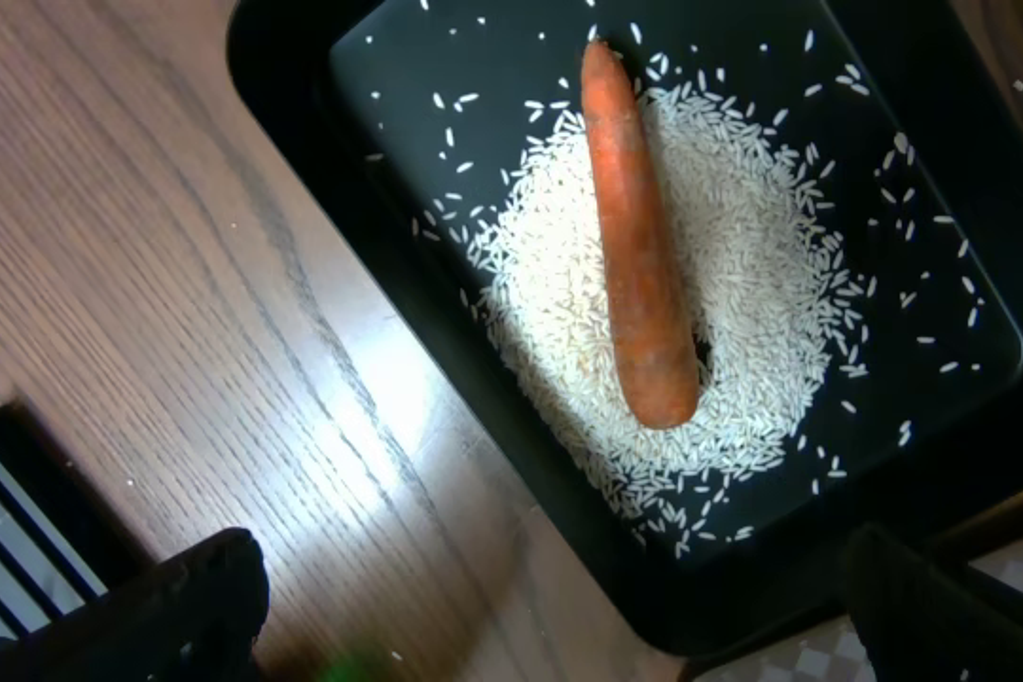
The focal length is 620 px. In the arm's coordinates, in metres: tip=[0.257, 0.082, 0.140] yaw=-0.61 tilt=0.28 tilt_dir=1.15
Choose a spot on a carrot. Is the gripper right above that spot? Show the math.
Carrot: at (650, 323)
Going straight down, the gripper lands at: (566, 360)
Gap right in the picture ~ 0.029 m
Gap up in the picture ~ 0.019 m
Picture right, in the arm's axes = (cos(yaw), sin(yaw)) = (cos(-0.61), sin(-0.61)) = (0.820, -0.573)
Picture up, in the arm's axes = (-sin(yaw), cos(yaw)) = (0.573, 0.820)
Move = gap right * picture right + gap up * picture up = 0.029 * (0.820, -0.573) + 0.019 * (0.573, 0.820) = (0.035, -0.001) m
Goal = tip + move = (0.257, 0.082) + (0.035, -0.001) = (0.292, 0.081) m
Distance to move = sqrt(0.035**2 + (-0.001)**2) = 0.035 m
Lined up (within 0.02 m)? 0.035 >= 0.02, so no
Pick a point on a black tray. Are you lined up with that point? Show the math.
Black tray: at (1018, 417)
Going straight down, the gripper lands at: (566, 360)
Gap right in the picture ~ 0.166 m
Gap up in the picture ~ -0.016 m
Picture right, in the arm's axes = (cos(yaw), sin(yaw)) = (cos(-0.61), sin(-0.61)) = (0.820, -0.573)
Picture up, in the arm's axes = (-sin(yaw), cos(yaw)) = (0.573, 0.820)
Move = gap right * picture right + gap up * picture up = 0.166 * (0.820, -0.573) + (-0.016) * (0.573, 0.820) = (0.127, -0.108) m
Goal = tip + move = (0.257, 0.082) + (0.127, -0.108) = (0.384, -0.026) m
Distance to move = sqrt(0.127**2 + (-0.108)**2) = 0.167 m
Lined up (within 0.02 m)? 0.167 >= 0.02, so no
